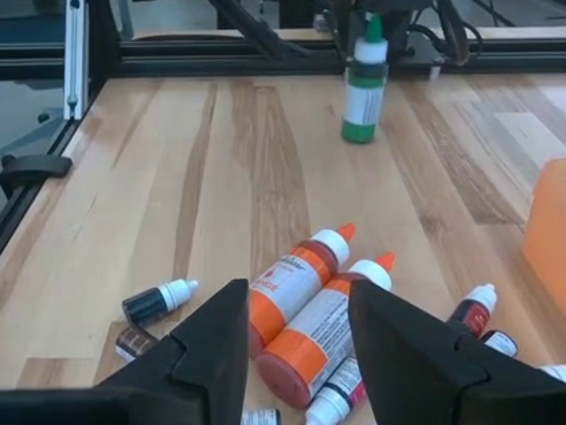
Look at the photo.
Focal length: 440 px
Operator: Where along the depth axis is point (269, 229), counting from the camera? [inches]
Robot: 13.4 in
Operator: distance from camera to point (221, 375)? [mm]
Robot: 66 mm
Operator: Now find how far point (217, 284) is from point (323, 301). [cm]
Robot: 8.5 cm
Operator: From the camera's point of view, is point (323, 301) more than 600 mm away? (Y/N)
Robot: N
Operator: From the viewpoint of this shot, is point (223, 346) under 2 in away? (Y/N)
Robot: N
